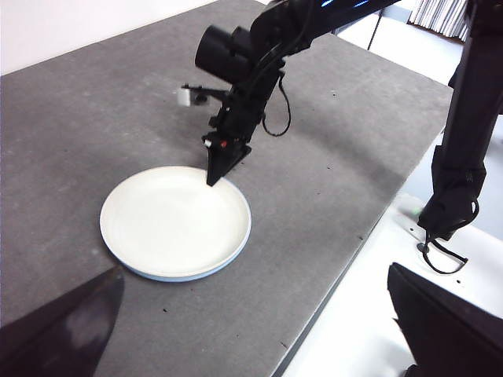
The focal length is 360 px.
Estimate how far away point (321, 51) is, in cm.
99.9
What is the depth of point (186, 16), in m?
1.028
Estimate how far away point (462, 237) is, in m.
0.604
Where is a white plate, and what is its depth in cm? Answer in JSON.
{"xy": [175, 228], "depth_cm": 53.7}
